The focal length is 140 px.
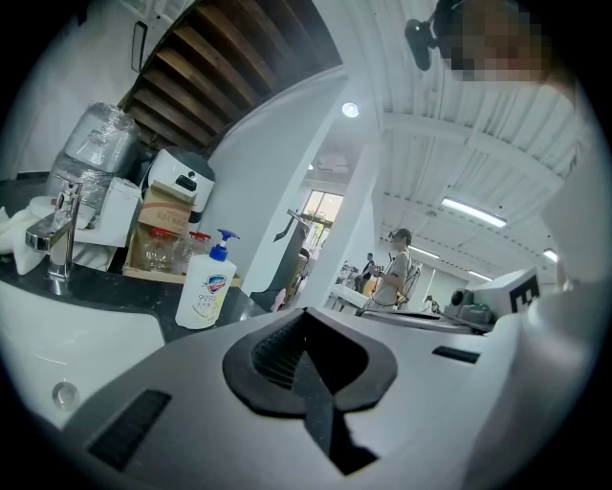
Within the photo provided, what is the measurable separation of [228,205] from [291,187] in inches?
22.02

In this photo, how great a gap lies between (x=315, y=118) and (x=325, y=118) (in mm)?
93

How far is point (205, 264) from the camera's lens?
0.213m

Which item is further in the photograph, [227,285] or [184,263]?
[184,263]

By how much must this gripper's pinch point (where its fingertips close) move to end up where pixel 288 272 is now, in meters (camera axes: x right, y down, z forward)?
(-0.188, 0.267, 1.390)

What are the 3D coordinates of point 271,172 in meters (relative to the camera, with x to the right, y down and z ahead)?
(-0.229, -0.465, 0.897)

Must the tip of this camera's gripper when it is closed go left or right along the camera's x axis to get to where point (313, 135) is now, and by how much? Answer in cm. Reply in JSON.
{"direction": "right", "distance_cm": 4.4}

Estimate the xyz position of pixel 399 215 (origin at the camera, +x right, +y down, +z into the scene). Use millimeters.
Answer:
(2502, -702, 3415)

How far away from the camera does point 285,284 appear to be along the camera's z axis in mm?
1518

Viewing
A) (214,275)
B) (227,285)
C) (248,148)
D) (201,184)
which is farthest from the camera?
(248,148)

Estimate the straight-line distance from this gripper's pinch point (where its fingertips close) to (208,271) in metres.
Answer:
0.201

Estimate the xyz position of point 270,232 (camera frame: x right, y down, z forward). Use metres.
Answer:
(-0.202, -0.058, 0.812)

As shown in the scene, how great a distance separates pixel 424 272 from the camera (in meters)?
4.279

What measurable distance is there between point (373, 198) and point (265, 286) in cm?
295.4

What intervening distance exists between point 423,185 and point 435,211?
819 millimetres

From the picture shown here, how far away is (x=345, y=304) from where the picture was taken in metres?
1.704

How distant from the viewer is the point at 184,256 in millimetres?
725

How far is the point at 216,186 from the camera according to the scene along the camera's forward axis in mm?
1232

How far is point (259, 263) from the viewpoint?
0.826m

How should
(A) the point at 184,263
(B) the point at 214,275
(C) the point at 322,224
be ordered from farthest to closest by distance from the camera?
1. (C) the point at 322,224
2. (A) the point at 184,263
3. (B) the point at 214,275

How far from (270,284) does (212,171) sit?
1137mm

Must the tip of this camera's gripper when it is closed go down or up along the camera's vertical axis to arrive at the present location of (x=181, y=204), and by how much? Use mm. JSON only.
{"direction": "up", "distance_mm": 286}

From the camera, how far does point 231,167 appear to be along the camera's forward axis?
118.6 cm

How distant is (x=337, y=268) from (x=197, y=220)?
4.432 ft

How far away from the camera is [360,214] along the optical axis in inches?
56.43

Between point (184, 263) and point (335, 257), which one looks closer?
point (184, 263)
